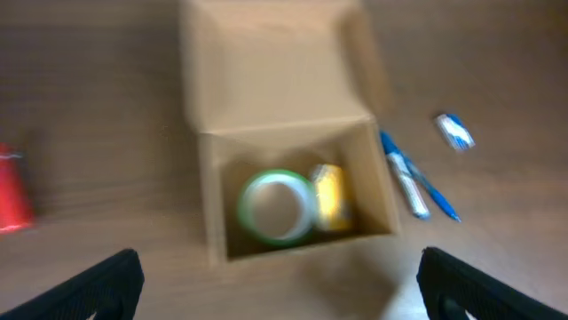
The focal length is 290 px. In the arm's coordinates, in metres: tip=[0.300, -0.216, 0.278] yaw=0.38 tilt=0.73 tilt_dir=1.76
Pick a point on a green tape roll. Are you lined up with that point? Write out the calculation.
Green tape roll: at (272, 177)
Spot straight below the gripper: (243, 241)
Gap right in the picture ≈ 0.030 m
Gap up in the picture ≈ 0.078 m
Picture right, in the arm's axes = (cos(yaw), sin(yaw)) = (cos(0.38), sin(0.38)) = (0.929, 0.371)
Picture up, in the arm's axes = (-sin(yaw), cos(yaw)) = (-0.371, 0.929)
Move = gap right × picture right + gap up × picture up = 0.030 × (0.929, 0.371) + 0.078 × (-0.371, 0.929) = (-0.001, 0.084) m
New position = tip + move = (0.300, -0.216) + (-0.001, 0.084) = (0.299, -0.132) m
Distance to move = √((-0.001)² + 0.084²) = 0.084 m
Lined up (within 0.02 m)? 0.084 ≥ 0.02, so no
